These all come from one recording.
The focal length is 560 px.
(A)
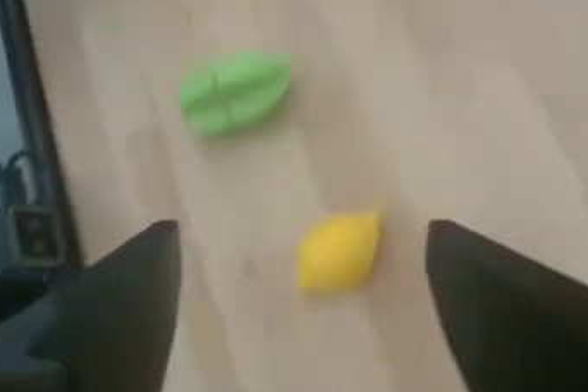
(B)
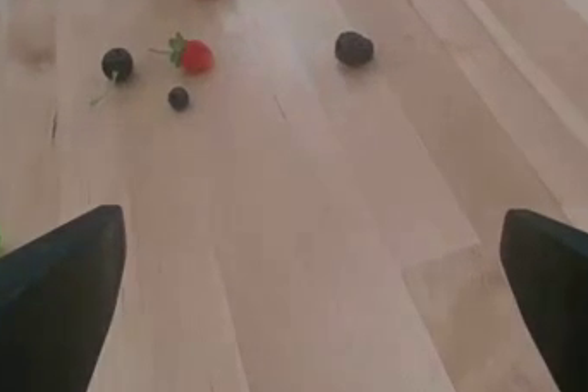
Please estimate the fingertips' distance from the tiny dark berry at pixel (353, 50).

~0.300 m

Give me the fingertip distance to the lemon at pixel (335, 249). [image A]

~0.213 m

